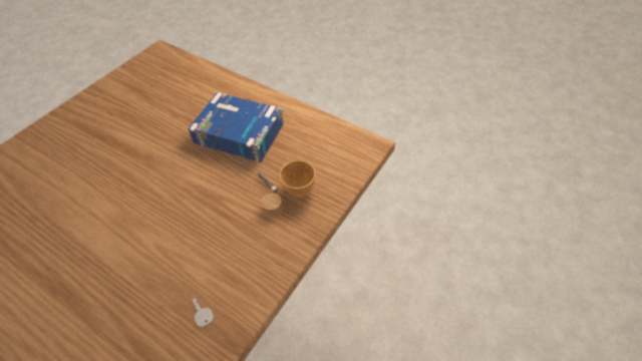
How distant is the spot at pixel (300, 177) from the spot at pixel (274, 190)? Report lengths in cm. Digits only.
5.8
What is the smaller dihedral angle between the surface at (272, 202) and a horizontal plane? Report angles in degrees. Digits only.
1
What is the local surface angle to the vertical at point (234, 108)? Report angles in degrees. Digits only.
90
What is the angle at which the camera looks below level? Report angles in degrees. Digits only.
53
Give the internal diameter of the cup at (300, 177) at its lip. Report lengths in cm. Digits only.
6.2
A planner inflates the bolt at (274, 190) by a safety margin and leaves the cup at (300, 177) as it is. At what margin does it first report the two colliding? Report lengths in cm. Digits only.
1.5
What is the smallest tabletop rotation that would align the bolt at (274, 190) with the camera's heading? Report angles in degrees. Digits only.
38
